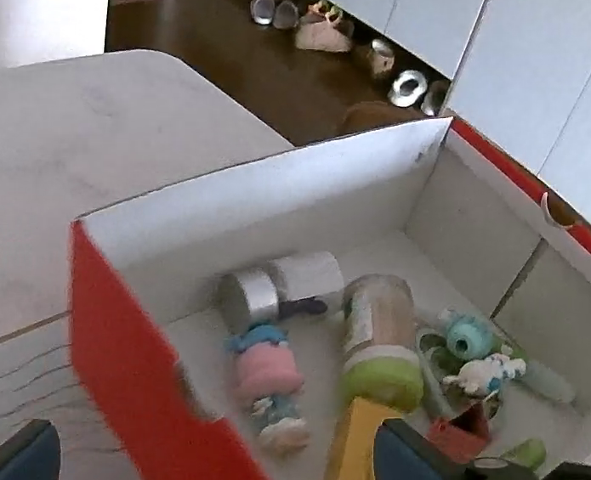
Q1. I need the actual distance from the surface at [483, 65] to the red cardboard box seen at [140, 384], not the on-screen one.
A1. Approximately 1.914 m

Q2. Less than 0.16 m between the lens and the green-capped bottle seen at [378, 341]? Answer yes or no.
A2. No

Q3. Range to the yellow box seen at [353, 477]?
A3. Approximately 0.288 m

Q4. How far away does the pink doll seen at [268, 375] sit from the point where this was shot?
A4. Approximately 0.324 m

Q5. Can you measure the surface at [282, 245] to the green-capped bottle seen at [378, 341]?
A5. Approximately 0.083 m

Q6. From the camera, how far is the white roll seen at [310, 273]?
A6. Approximately 0.367 m

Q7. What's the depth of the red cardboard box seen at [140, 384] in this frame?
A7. Approximately 0.256 m

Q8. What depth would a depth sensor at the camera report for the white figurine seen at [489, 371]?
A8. Approximately 0.354 m

